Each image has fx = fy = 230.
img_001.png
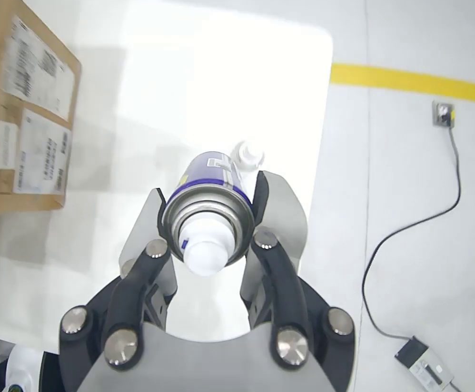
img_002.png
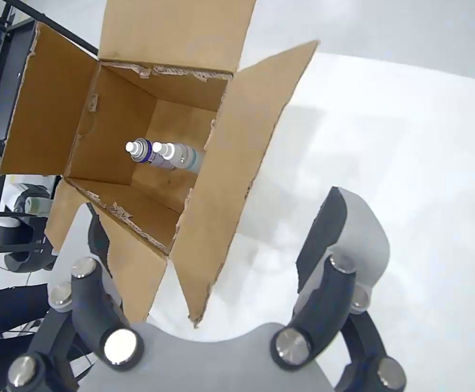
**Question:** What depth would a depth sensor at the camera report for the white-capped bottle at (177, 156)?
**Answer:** 36.7 centimeters

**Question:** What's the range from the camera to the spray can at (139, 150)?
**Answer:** 38.2 centimeters

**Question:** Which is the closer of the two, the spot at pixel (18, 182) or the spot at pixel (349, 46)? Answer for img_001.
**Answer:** the spot at pixel (18, 182)

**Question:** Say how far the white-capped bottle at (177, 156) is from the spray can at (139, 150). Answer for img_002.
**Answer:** 7.4 centimeters

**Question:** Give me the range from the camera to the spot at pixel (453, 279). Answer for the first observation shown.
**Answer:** 102.7 centimeters

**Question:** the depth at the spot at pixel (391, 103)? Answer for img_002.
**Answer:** 31.8 centimeters

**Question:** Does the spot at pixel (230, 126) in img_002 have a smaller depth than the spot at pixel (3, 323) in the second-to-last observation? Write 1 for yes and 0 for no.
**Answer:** 1

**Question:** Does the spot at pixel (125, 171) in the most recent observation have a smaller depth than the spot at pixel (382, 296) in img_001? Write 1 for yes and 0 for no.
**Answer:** 1

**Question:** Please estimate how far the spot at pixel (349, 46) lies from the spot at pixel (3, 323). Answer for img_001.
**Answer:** 145.9 centimeters

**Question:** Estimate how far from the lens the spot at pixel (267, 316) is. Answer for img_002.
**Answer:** 38.8 centimeters

